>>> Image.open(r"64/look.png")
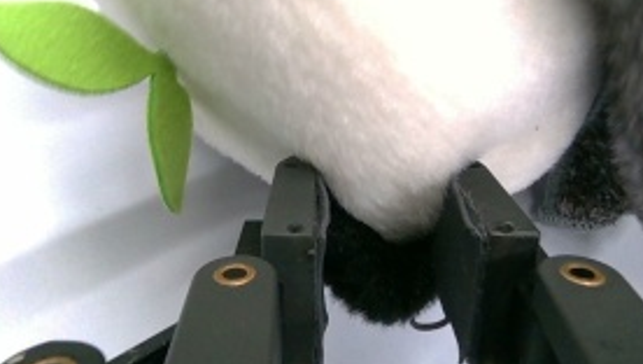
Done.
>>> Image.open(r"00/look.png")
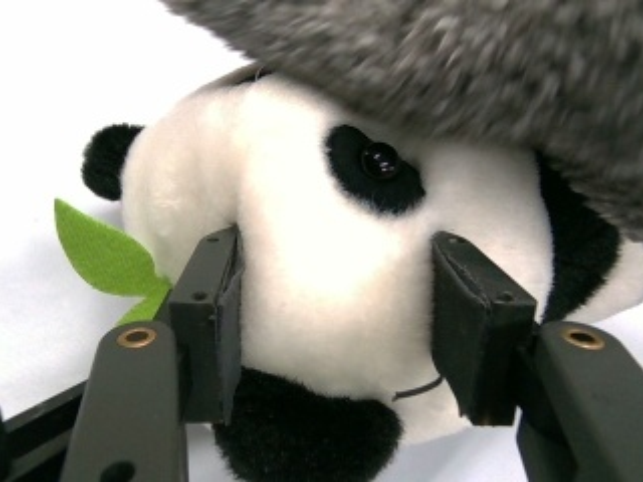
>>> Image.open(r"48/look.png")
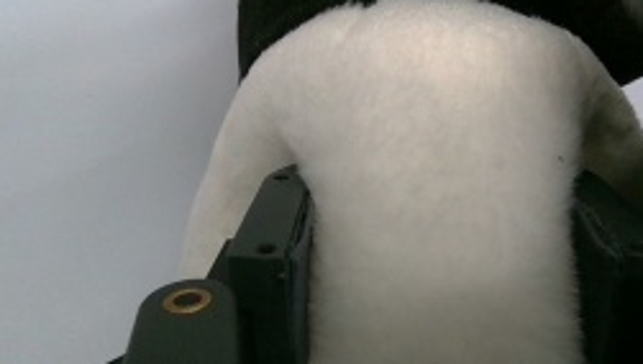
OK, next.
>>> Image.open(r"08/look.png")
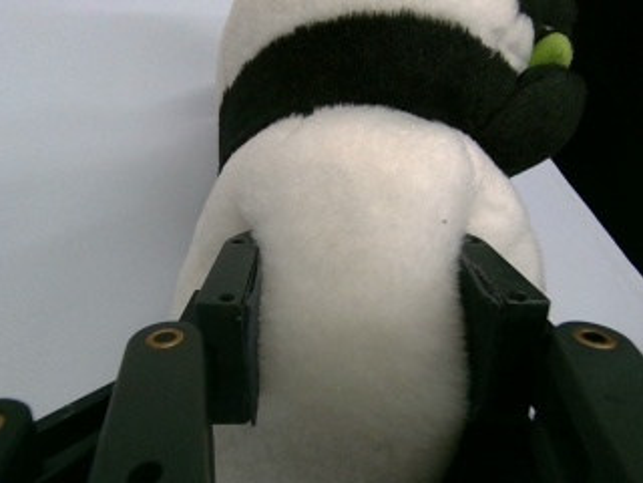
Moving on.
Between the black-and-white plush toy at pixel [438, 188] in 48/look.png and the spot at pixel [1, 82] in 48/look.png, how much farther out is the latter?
~11.4 centimeters

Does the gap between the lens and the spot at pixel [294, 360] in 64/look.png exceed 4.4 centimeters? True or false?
True

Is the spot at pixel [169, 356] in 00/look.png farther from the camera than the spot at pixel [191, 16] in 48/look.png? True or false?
False

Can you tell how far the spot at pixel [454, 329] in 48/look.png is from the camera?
~8.2 centimeters

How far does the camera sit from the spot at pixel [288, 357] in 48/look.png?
~7.7 centimeters

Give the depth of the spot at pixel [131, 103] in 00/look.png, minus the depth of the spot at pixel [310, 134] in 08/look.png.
12.0 centimeters

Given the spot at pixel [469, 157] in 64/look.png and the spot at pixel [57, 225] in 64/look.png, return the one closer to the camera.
The spot at pixel [469, 157] in 64/look.png

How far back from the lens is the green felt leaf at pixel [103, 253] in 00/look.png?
~11.7 centimeters

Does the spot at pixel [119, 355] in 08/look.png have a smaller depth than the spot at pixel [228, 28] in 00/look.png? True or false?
False

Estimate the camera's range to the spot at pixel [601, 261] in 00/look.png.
~12.6 centimeters

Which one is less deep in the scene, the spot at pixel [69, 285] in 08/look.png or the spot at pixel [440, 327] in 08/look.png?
The spot at pixel [440, 327] in 08/look.png

